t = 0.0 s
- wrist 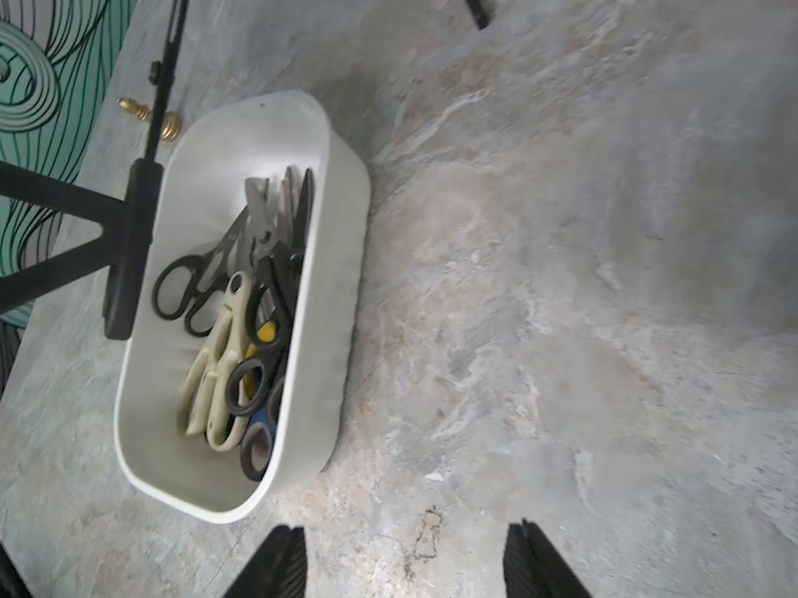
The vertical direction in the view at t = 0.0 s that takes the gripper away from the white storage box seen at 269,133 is down.
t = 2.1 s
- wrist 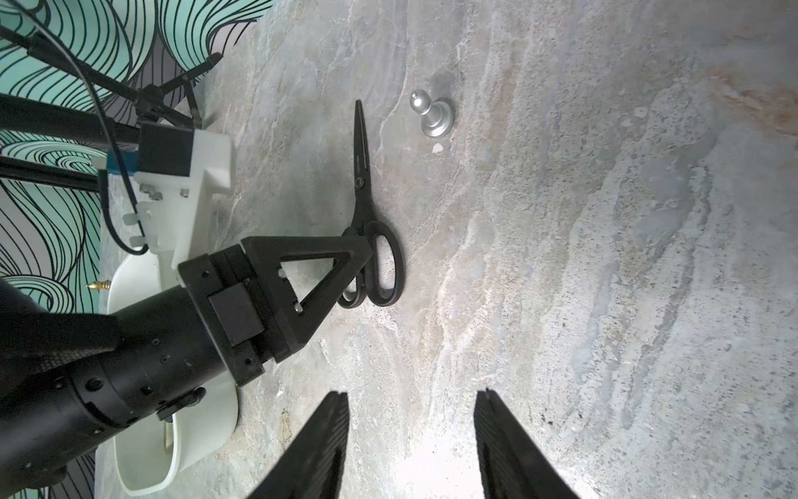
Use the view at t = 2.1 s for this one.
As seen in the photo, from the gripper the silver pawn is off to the right.
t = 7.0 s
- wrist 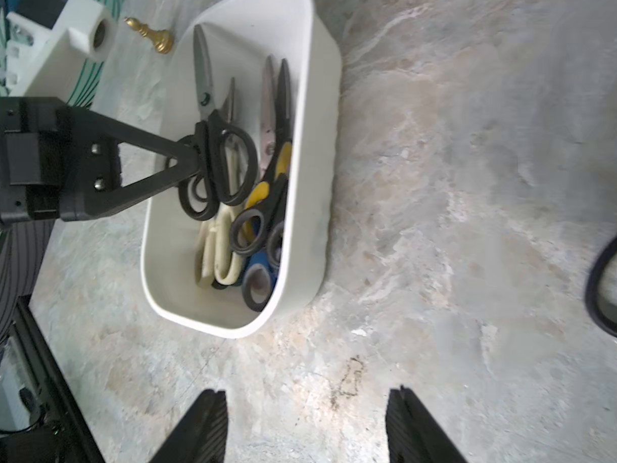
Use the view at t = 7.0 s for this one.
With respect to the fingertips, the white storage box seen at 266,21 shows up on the left side of the frame.
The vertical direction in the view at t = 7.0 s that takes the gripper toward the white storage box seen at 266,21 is up.
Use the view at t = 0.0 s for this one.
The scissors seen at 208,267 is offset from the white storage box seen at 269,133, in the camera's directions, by 51 mm to the left, 93 mm down and 12 mm forward.
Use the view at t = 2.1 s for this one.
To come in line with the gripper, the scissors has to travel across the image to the right.
